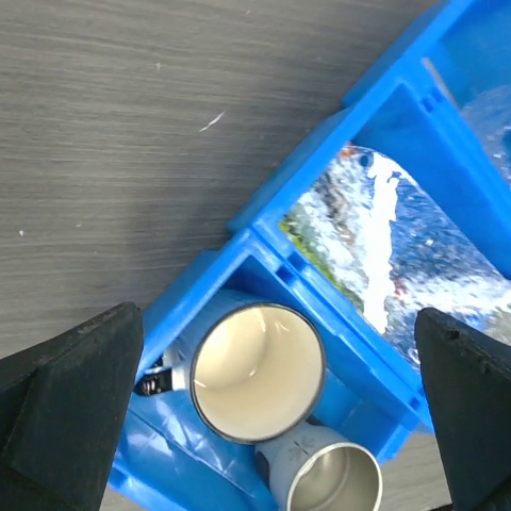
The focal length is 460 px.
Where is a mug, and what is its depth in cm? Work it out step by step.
Pixel: (340, 483)
Opposite edges: (258, 466), (379, 466)
Apparent size = 379 - 258 = 121 px
Physical size ≈ 9.1 cm
Depth = focal length × physical size / apparent size = 460 × 9.1 / 121 = 34.6 cm
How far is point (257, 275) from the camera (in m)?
0.290
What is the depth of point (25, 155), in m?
0.312
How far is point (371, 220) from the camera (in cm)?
35.7
